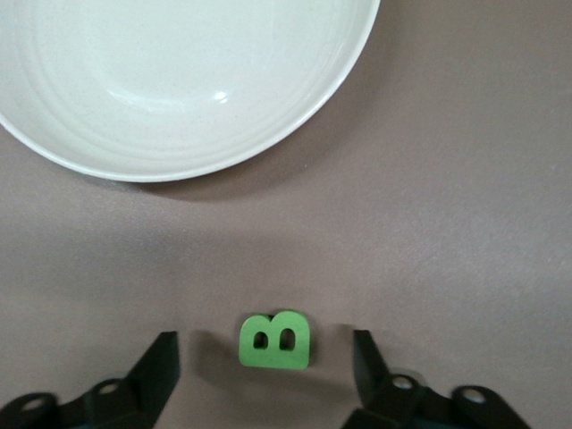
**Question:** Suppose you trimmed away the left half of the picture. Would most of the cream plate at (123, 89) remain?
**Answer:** no

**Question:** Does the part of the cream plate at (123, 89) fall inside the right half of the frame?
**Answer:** no

